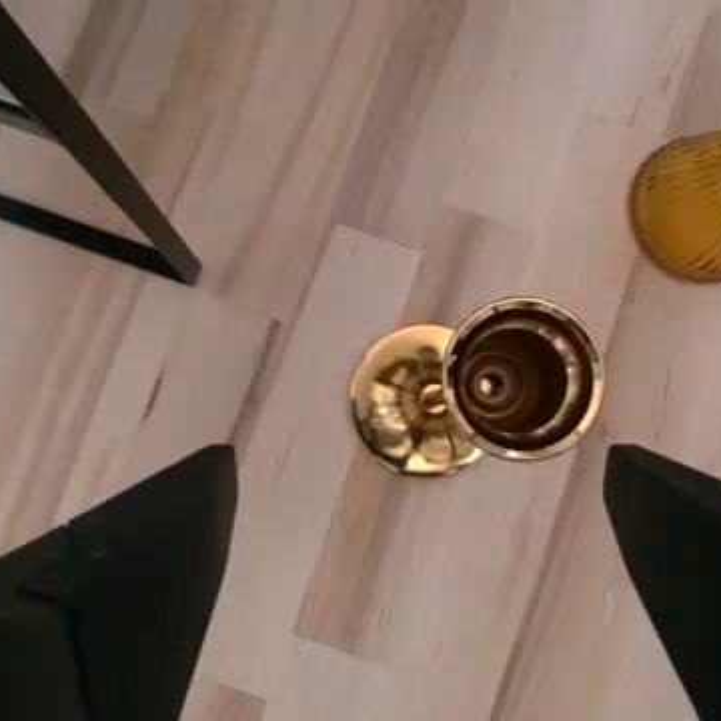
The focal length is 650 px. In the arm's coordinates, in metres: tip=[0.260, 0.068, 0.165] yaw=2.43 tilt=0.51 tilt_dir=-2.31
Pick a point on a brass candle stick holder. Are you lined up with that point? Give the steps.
Brass candle stick holder: at (493, 381)
Spot straight below the gripper: (385, 476)
Gap right in the picture ≈ 0.016 m
Gap up in the picture ≈ 0.021 m
Picture right, in the arm's axes = (cos(yaw), sin(yaw)) = (cos(2.43), sin(2.43)) = (-0.757, 0.653)
Picture up, in the arm's axes = (-sin(yaw), cos(yaw)) = (-0.653, -0.757)
Move = gap right · picture right + gap up · picture up = 0.016 · (-0.757, 0.653) + 0.021 · (-0.653, -0.757) = (-0.026, -0.005) m
New position = tip + move = (0.260, 0.068) + (-0.026, -0.005) = (0.234, 0.063) m
Distance to move = √((-0.026)² + (-0.005)²) = 0.026 m
Lined up (within 0.02 m)? 0.026 ≥ 0.02, so no
